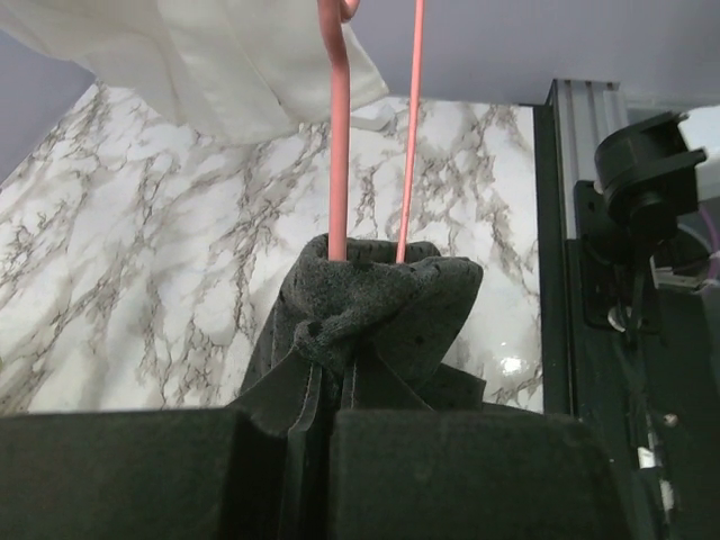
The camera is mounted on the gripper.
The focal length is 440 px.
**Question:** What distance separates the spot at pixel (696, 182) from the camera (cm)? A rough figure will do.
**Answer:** 35 centimetres

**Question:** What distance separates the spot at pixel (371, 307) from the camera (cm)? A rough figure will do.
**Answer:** 10 centimetres

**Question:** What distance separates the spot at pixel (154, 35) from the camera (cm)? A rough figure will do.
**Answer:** 30 centimetres

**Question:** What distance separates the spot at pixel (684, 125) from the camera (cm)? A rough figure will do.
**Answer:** 36 centimetres

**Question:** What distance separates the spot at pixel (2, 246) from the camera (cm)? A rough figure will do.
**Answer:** 54 centimetres

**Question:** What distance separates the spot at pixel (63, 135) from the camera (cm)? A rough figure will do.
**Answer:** 65 centimetres

